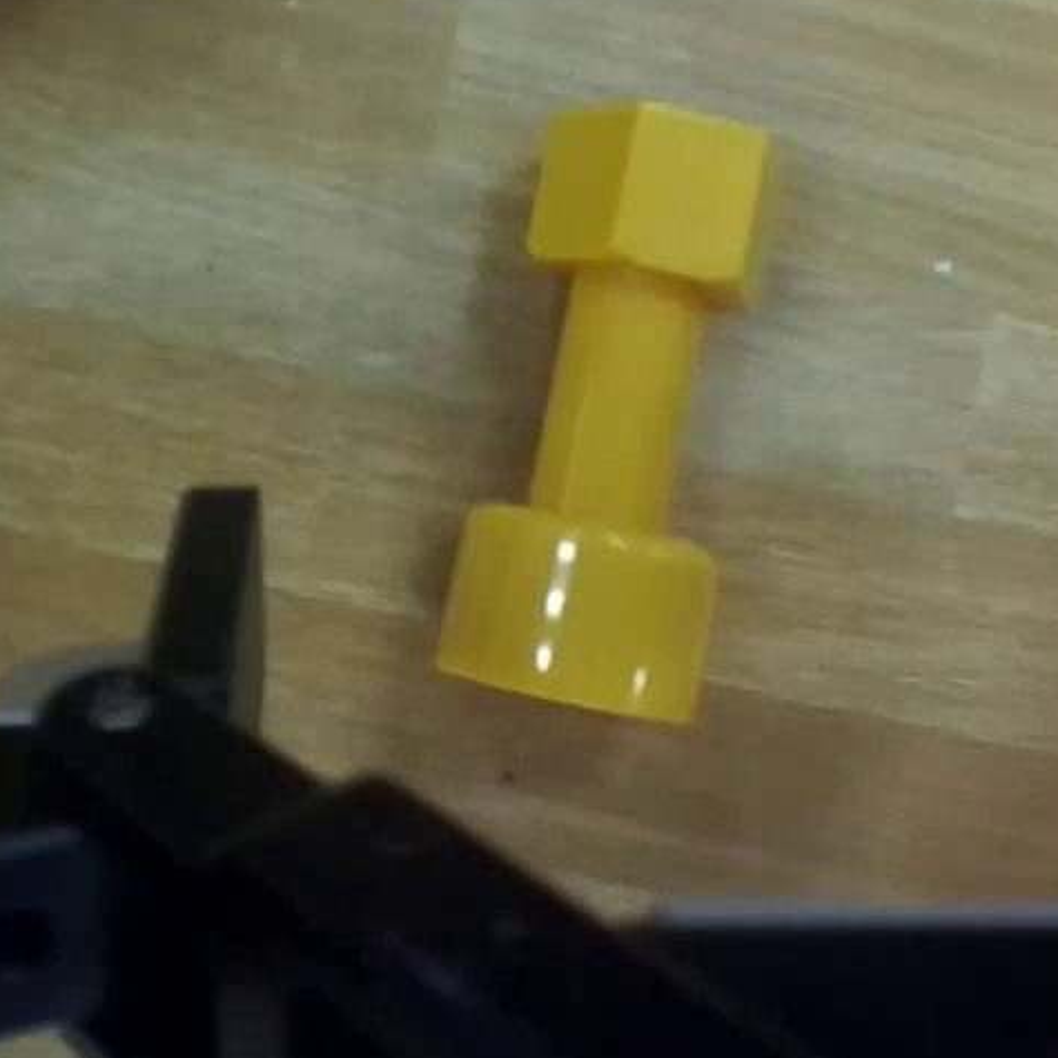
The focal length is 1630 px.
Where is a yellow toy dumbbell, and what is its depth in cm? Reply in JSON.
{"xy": [578, 602], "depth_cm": 17.8}
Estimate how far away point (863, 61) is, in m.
0.211
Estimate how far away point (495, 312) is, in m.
0.203
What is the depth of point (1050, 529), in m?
0.211
